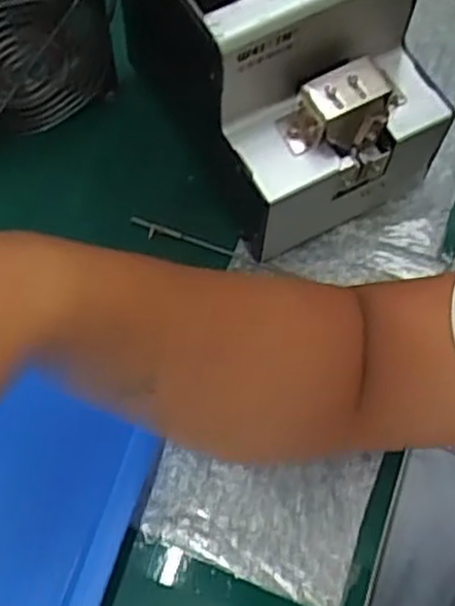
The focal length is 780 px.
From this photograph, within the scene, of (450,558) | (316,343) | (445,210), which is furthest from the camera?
(450,558)

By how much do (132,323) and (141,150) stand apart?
29.3 centimetres

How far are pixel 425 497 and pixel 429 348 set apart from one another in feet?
0.790

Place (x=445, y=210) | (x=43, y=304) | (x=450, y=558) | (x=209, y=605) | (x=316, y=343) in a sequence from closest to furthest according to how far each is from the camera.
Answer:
(x=43, y=304) → (x=316, y=343) → (x=209, y=605) → (x=445, y=210) → (x=450, y=558)

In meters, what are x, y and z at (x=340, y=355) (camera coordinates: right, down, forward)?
(0.050, 0.023, 0.353)

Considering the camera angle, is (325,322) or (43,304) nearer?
(43,304)

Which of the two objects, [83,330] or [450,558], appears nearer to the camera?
[83,330]

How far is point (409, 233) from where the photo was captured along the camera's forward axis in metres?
0.504

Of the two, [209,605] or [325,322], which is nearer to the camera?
[325,322]

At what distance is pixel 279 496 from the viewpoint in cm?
43.7

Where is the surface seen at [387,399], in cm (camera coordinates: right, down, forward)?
(7.3, 4.4, 36.3)

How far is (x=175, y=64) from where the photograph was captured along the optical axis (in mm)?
551

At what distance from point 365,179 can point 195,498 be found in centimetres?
20.6

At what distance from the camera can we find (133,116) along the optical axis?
528 millimetres

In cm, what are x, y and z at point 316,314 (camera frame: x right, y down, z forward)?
(4.0, 0.5, 35.7)

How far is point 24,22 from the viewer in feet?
1.447

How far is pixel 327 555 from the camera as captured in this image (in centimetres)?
42.5

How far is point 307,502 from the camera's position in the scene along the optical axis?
17.10 inches

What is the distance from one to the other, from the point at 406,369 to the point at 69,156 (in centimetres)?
29.5

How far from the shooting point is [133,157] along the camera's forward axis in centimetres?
53.4

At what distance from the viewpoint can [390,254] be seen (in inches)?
19.68

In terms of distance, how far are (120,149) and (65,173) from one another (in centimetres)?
4.5

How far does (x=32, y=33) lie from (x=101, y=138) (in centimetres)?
9.7
